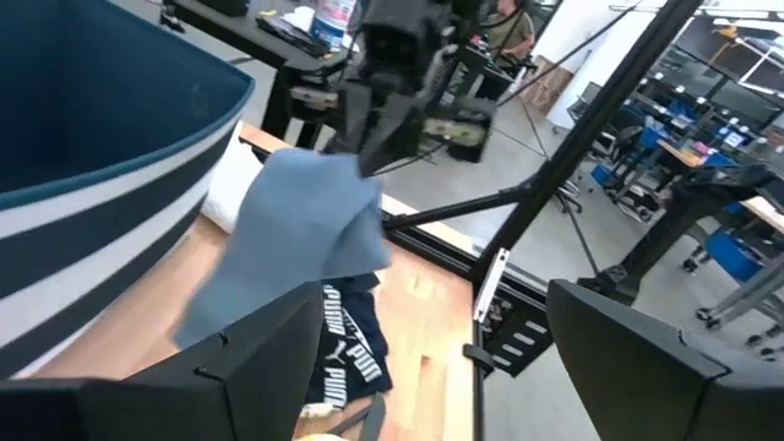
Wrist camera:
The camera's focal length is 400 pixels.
To aim at the black cloth at (349,375), where should the TCP go, across and up or down? No need to be exact. Don't use digits. left by seven centimetres / down by thirty centimetres
Compute the distance along the gripper's forward axis from the finger tips to the black cloth at (349,375). No need to be exact. Don't use digits. thirty-two centimetres
